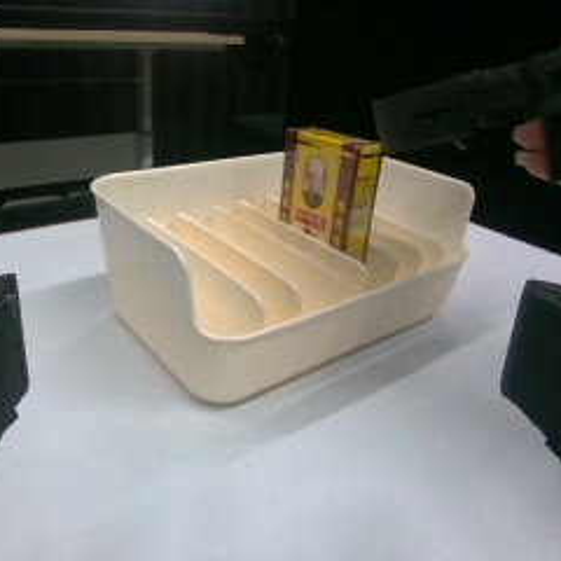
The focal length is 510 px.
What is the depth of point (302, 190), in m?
0.320
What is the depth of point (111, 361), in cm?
30.4
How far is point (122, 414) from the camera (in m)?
0.265
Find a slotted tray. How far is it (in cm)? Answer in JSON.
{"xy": [155, 281], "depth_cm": 26.2}
